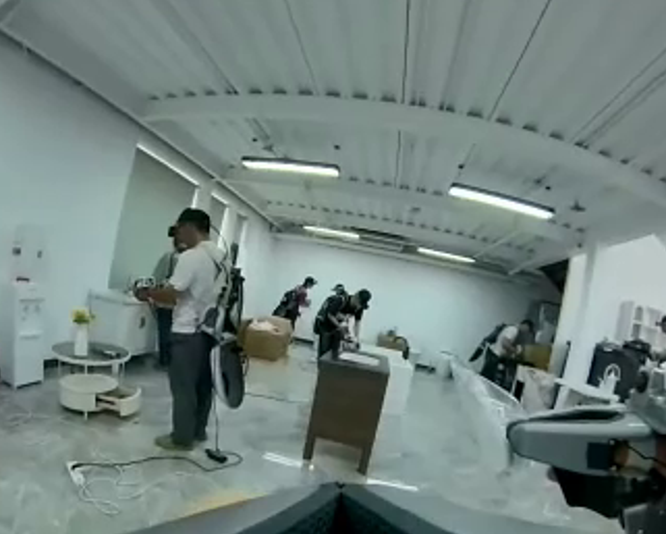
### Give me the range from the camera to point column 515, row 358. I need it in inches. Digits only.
182.6

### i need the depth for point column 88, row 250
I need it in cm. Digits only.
294.7

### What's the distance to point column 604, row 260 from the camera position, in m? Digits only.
3.805

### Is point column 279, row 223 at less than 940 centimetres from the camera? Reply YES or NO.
YES

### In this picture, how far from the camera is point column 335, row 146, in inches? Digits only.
150.7

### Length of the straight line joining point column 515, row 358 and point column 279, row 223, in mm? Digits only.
4793

